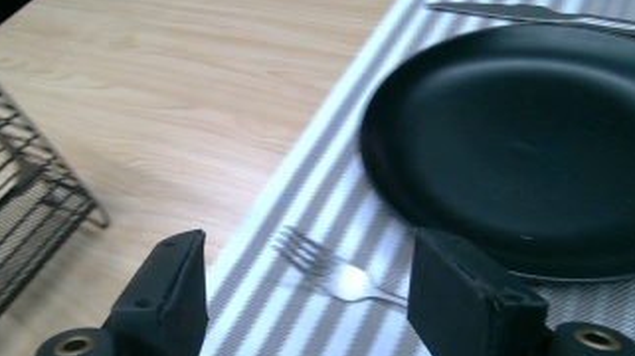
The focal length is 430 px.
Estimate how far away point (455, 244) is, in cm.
9.1
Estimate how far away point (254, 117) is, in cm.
36.0
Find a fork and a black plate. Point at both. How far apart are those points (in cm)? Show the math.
Fork: at (331, 269), depth ≈ 26.7 cm
Black plate: at (548, 143), depth ≈ 27.3 cm
Difference across the image ≈ 16.2 cm
Depth difference = 27.3 - 26.7 = 0.6 cm
Distance = √(difference across the image² + depth difference²) = √(16.2² + 0.6²) = 16.2 cm
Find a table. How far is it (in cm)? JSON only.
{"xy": [182, 74], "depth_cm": 41.5}
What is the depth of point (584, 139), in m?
0.269
